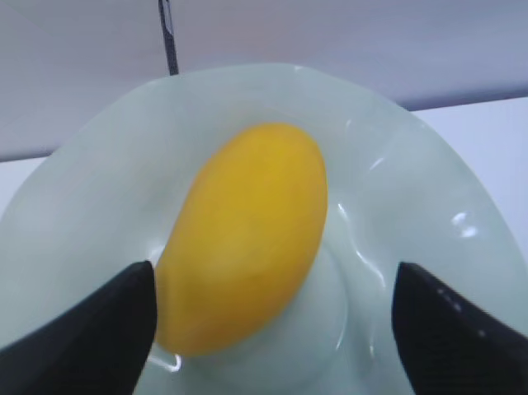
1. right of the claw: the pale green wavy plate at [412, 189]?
yes
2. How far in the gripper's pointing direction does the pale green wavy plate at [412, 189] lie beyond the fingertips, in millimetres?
84mm
